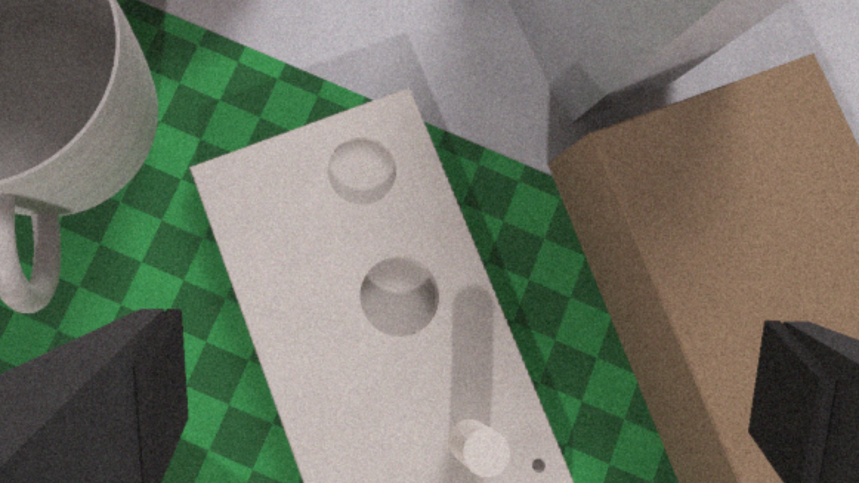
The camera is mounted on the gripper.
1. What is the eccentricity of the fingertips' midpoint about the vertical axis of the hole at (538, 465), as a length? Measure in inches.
3
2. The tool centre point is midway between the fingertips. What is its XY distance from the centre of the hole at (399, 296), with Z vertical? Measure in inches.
1
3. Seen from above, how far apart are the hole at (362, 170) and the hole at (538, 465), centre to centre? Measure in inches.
5
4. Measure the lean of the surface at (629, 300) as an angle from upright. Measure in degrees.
0
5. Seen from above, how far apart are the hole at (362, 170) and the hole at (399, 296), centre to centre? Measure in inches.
2
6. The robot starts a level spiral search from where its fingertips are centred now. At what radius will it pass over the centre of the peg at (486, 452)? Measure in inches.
2
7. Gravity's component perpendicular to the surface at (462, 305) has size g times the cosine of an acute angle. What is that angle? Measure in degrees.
0
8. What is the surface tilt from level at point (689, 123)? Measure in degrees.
0
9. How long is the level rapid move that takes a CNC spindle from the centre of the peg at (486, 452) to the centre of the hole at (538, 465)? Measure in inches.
1
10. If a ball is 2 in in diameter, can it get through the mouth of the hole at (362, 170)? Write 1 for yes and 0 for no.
0
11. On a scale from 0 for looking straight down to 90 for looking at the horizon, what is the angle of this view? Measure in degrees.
10
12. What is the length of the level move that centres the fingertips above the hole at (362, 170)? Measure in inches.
3
